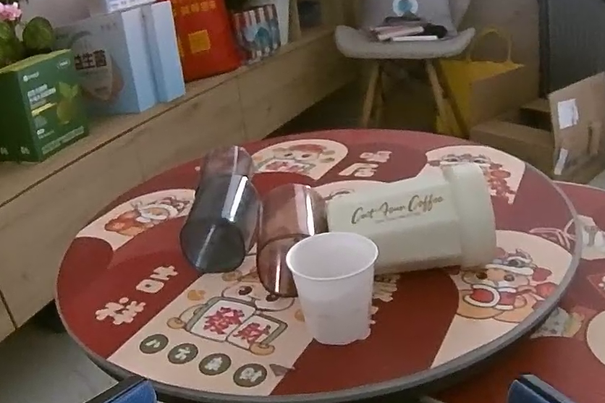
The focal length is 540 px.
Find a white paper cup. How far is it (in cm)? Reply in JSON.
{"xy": [333, 290], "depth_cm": 36.4}
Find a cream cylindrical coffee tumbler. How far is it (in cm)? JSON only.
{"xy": [416, 218], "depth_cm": 42.7}
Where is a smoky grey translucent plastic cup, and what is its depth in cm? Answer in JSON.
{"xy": [221, 210], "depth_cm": 48.5}
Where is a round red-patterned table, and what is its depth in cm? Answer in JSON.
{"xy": [141, 326], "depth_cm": 43.8}
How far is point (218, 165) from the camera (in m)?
0.598
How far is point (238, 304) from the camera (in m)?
0.454
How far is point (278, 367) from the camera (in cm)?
38.1
